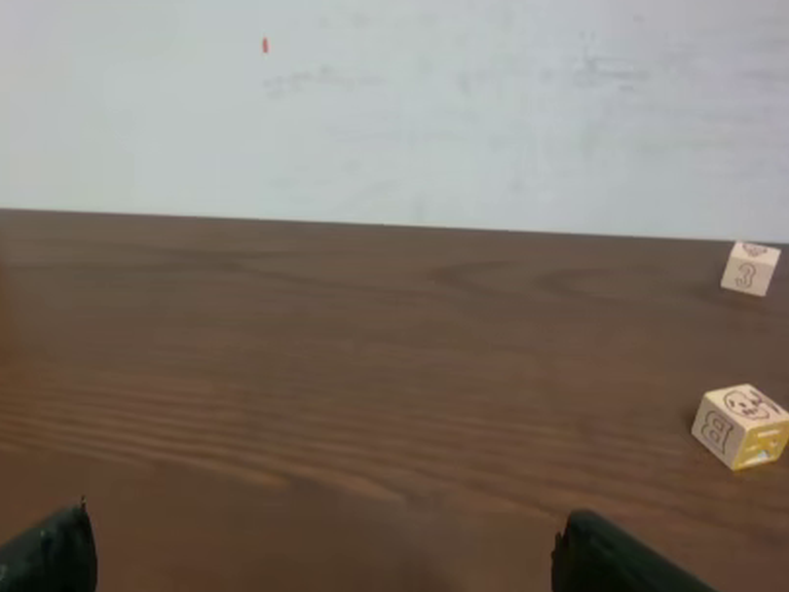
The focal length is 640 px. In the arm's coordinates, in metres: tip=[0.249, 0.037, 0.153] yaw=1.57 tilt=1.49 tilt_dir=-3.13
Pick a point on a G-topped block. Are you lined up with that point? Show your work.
G-topped block: at (743, 425)
Going straight down, the gripper lands: below the image
Offset right in the image ≈ 0.205 m
Offset up in the image ≈ 0.179 m
Image right, in the arm's axes = (cos(yaw), sin(yaw)) = (cos(1.57), sin(1.57)) = (0.001, 1.000)
Image up, in the arm's axes = (-sin(yaw), cos(yaw)) = (-1.000, 0.001)
Move = offset right × image right + offset up × image up = 0.205 × (0.001, 1.000) + 0.179 × (-1.000, 0.001) = (-0.179, 0.205) m
Target = tip + move = (0.249, 0.037) + (-0.179, 0.205) = (0.070, 0.242) m
Length of the move = √((-0.179)² + 0.205²) = 0.272 m
Lined up (within 0.02 m)? 0.272 ≥ 0.02, so no
